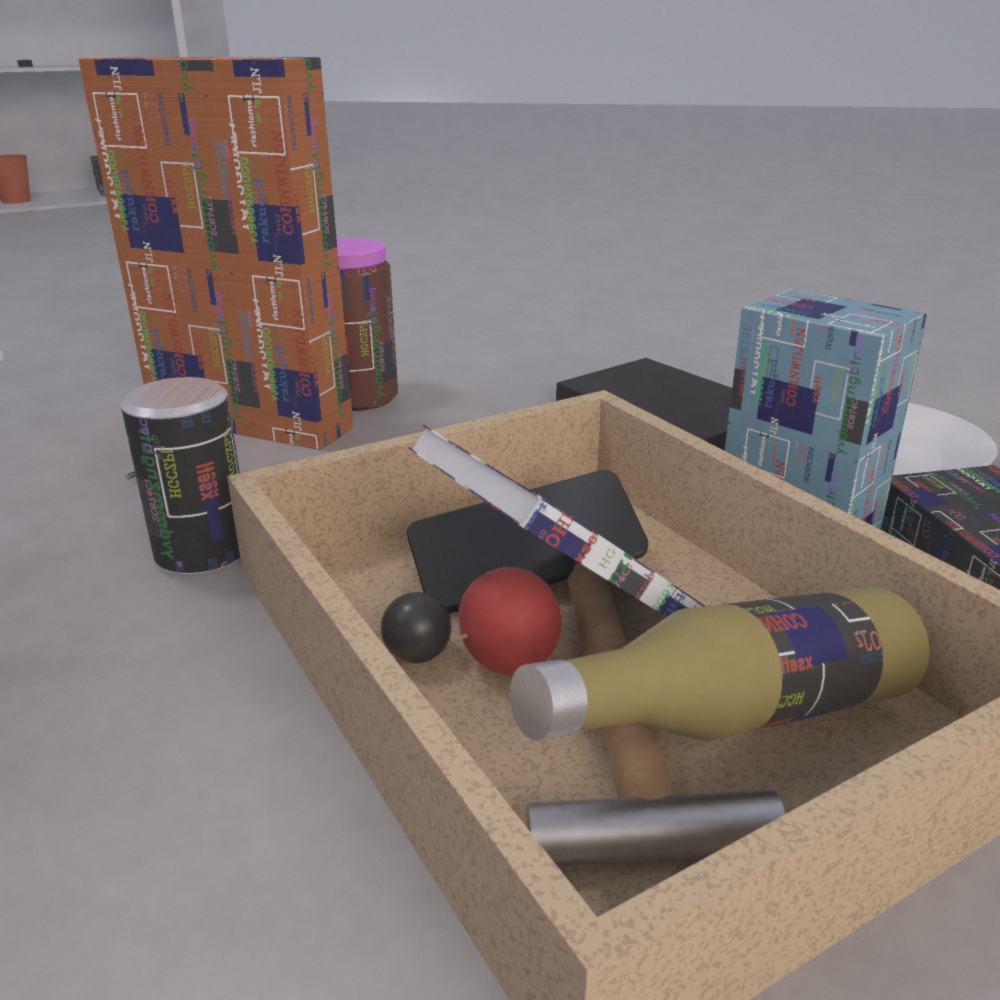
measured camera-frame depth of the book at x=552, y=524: 0.40 m
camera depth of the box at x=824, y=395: 0.58 m
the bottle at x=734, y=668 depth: 0.39 m
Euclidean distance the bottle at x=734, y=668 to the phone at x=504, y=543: 0.23 m
